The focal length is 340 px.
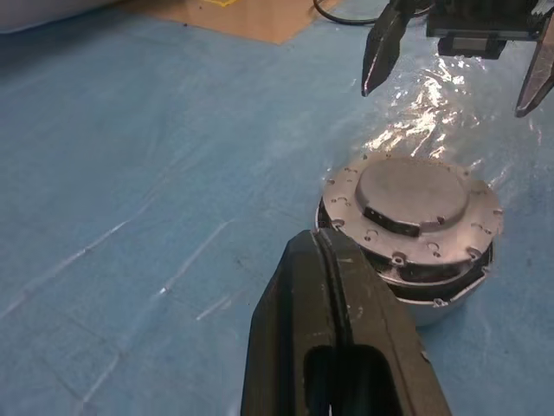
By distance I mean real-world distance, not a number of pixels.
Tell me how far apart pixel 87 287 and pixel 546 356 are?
242 millimetres

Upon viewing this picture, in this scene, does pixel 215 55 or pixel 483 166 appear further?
pixel 215 55

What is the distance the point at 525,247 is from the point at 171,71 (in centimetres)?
37.6

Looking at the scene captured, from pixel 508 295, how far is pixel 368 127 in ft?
0.577

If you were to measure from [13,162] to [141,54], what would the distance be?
221 mm

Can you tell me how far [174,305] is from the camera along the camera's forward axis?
184mm

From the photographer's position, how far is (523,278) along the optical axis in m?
0.192

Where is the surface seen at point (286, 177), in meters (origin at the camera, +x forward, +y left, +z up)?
(0.256, -0.008, 0.026)

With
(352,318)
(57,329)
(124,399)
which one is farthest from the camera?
(57,329)

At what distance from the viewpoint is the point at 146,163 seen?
0.887 ft

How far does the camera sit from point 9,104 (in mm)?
339

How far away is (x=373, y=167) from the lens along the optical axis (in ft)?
0.624

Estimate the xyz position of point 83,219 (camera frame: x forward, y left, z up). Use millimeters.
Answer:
(229, 131, -5)

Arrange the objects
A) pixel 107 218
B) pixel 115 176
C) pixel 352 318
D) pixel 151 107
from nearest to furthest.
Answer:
pixel 352 318
pixel 107 218
pixel 115 176
pixel 151 107

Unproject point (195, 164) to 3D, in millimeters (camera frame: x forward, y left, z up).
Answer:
(269, 64, 38)

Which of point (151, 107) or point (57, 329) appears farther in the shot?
point (151, 107)

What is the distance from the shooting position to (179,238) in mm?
217

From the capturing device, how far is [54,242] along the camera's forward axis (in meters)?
0.215

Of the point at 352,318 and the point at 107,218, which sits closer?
the point at 352,318

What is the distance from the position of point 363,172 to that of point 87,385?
173mm

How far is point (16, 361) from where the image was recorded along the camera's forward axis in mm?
163

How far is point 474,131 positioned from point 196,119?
0.251 meters

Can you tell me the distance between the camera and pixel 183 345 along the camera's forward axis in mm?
169
